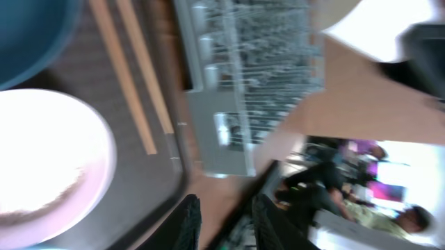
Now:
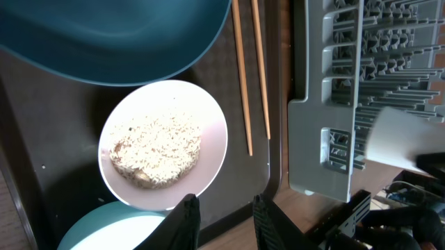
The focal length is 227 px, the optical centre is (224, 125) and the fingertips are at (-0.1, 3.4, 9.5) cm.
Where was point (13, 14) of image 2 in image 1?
out of view
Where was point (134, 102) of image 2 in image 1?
out of view
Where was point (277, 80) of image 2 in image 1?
[164, 73]
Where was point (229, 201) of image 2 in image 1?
[137, 205]
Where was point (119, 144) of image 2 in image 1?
out of view
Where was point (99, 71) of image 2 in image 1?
out of view
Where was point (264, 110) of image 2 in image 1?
[155, 106]
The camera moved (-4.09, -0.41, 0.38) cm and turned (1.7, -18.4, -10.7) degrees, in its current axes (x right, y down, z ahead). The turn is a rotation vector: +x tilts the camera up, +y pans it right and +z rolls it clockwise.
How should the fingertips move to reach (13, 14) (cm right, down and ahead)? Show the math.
In image 1: out of view, so can't triangulate
Estimated depth ≈ 15.6 cm
Right of the camera ≈ -14.7 cm
Down from the camera ≈ -7.7 cm
From the fingertips = (right, down, depth) − fingertips = (-14.7, -7.7, 15.6) − (-0.1, 3.4, 9.5) = (-14.6, -11.1, 6.1) cm
Between the fingers? no
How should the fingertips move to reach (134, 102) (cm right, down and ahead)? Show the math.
In image 1: out of view, so can't triangulate
Estimated depth ≈ 19.3 cm
Right of the camera = (x − centre x) × depth ÷ focal length = (134 − 224) × 19.3 ÷ 227 = -7.7 cm
Down from the camera = (y − centre y) × depth ÷ focal length = (102 − 125) × 19.3 ÷ 227 = -2.0 cm
From the fingertips = (right, down, depth) − fingertips = (-7.7, -2.0, 19.3) − (-0.1, 3.4, 9.5) = (-7.6, -5.4, 9.8) cm
Between the fingers? no
